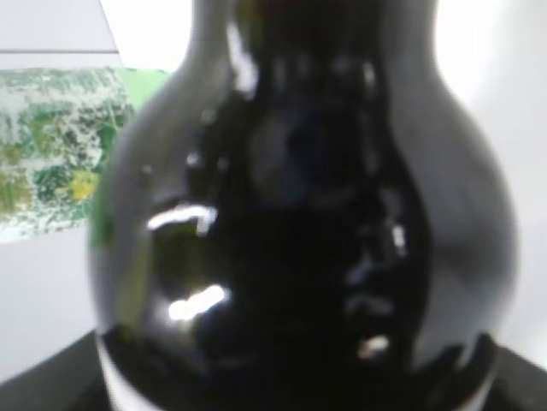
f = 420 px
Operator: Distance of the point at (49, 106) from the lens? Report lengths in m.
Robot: 0.140 meters
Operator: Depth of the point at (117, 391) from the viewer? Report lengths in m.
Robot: 0.074 meters
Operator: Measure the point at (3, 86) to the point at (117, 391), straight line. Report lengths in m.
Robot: 0.112 meters
